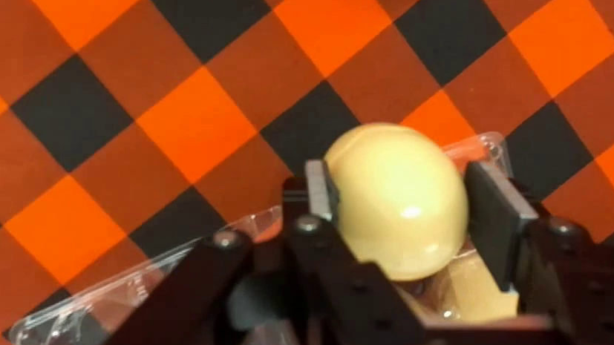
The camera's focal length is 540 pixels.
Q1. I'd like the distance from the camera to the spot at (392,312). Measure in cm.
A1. Depth: 9.2 centimetres.

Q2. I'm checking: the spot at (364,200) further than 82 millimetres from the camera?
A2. Yes

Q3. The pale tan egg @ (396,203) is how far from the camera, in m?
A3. Its depth is about 0.150 metres.

